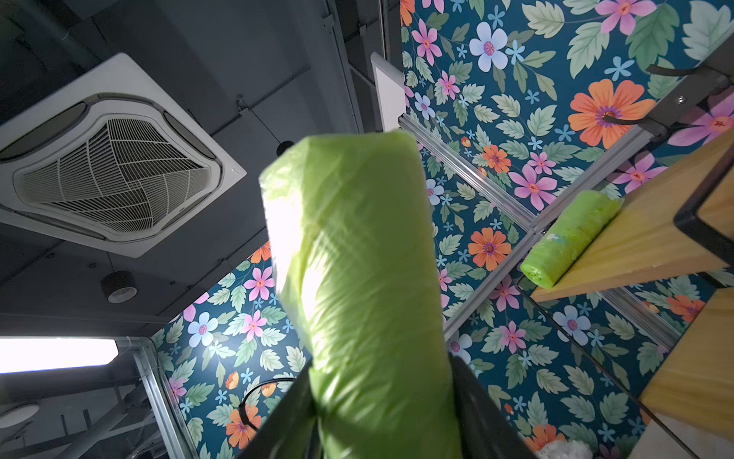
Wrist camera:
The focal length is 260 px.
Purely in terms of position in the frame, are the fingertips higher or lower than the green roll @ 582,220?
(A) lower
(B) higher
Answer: A
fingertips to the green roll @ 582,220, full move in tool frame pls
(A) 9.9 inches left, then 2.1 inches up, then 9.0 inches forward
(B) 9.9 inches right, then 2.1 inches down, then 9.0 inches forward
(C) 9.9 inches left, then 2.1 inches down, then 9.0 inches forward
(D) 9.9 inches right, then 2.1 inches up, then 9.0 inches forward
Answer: B
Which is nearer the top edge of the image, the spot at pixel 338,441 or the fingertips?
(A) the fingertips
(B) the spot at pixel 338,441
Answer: A
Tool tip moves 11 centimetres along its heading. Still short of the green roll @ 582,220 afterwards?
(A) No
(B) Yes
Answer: B
